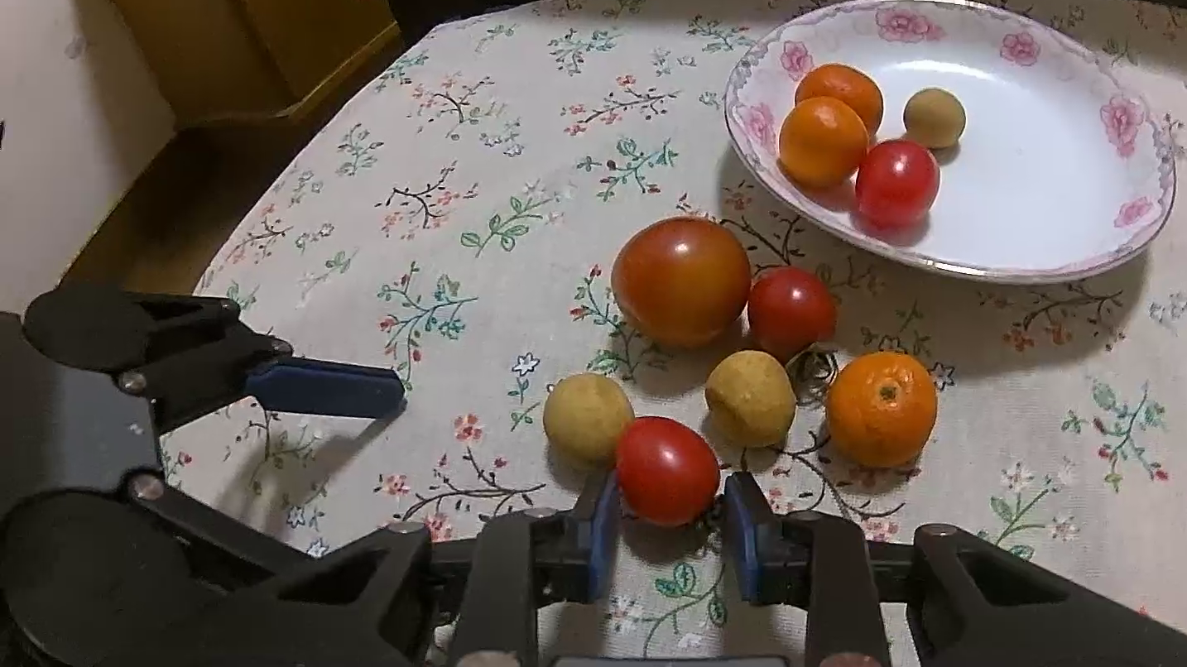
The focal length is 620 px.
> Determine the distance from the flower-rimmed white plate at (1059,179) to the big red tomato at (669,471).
19.9 cm.
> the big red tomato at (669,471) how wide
2.6 cm.
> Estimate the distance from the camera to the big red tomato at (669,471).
13.9 cm.
